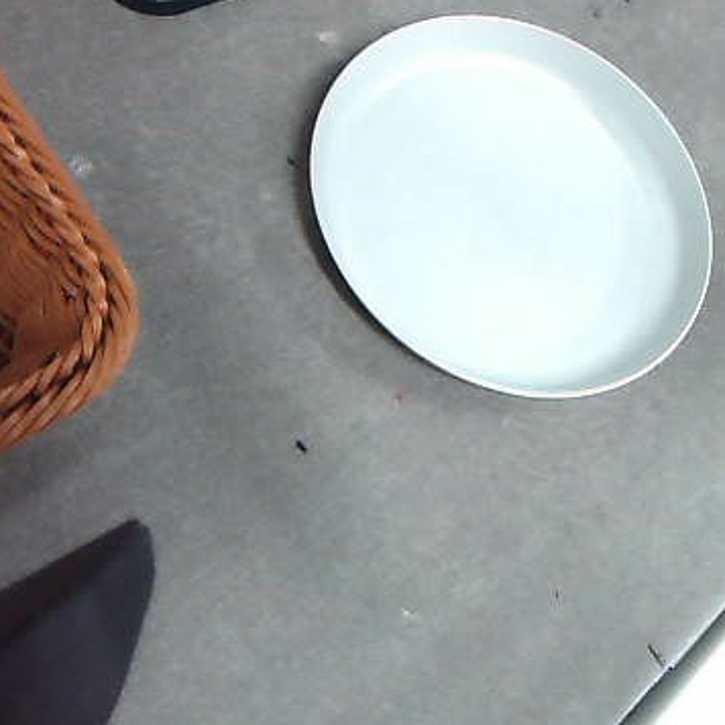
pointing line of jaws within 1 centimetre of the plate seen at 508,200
no

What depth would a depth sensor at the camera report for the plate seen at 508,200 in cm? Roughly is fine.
42 centimetres.

